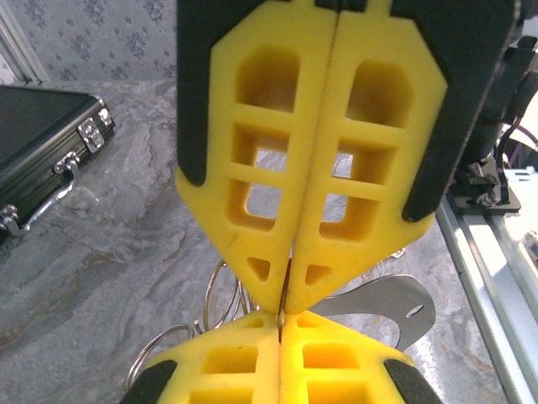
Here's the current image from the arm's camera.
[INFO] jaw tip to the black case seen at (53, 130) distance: 41.0 centimetres
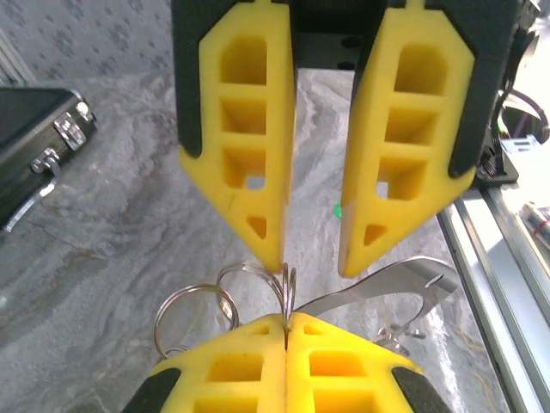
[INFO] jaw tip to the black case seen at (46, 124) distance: 43.0 centimetres
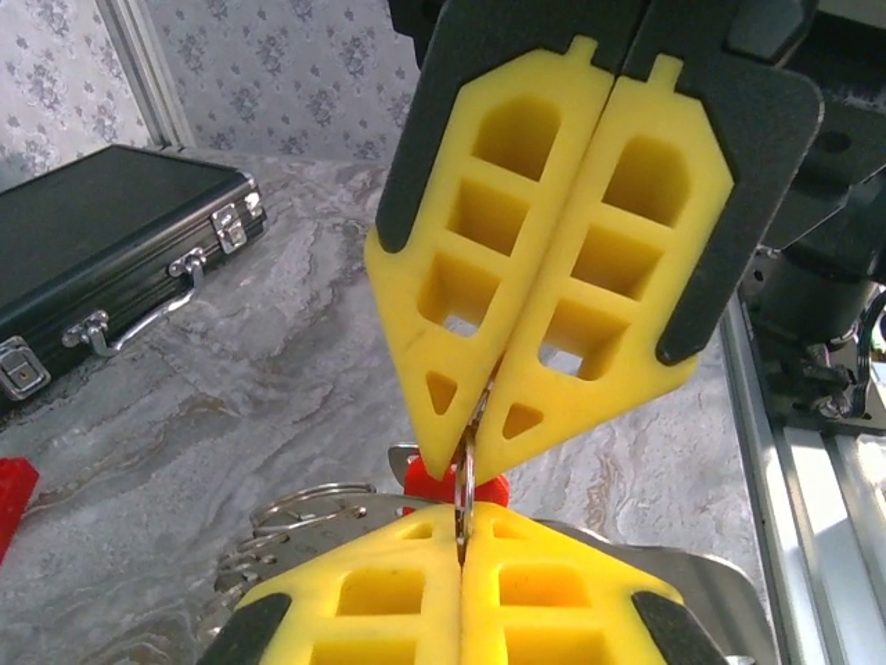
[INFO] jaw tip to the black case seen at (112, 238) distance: 42.9 centimetres
